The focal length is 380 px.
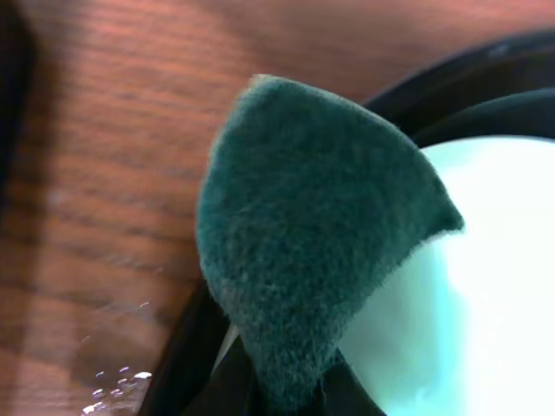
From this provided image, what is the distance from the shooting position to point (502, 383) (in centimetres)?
12.4

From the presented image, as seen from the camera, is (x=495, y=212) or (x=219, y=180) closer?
(x=219, y=180)

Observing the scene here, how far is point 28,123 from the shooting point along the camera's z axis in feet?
0.42

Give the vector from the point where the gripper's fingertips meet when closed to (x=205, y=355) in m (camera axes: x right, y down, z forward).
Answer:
(-0.023, 0.012, 0.022)

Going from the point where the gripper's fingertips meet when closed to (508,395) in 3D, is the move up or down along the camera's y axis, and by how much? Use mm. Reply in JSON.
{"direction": "down", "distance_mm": 29}

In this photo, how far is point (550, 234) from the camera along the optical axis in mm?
131

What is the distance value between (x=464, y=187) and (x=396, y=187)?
0.07m

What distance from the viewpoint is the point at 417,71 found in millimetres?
148

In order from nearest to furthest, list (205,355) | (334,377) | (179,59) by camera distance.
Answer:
(334,377), (205,355), (179,59)

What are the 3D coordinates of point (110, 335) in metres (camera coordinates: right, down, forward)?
(-0.052, 0.040, 0.118)

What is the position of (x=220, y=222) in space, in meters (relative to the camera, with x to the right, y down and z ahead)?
(-0.011, 0.003, 0.074)

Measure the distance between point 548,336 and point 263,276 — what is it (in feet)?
0.38

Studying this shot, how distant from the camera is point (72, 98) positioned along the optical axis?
0.13 m

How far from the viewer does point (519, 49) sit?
131 mm

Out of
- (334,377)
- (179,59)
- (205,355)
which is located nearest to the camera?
(334,377)

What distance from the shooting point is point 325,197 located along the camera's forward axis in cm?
7.3

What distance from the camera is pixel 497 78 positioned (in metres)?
0.13

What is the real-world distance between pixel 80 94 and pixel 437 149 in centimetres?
12.5

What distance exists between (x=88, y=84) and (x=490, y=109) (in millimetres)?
146

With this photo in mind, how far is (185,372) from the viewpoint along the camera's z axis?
4.57 inches

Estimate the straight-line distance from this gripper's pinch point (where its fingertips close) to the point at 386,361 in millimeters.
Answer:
45

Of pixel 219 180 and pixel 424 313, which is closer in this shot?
pixel 219 180

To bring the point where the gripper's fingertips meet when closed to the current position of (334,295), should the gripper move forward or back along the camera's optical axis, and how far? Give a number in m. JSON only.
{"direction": "back", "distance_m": 0.025}

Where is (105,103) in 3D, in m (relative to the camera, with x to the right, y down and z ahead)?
(-0.060, -0.037, 0.132)

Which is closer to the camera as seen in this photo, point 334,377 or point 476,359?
point 334,377

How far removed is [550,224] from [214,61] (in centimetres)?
13.6

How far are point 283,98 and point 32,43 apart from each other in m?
0.11
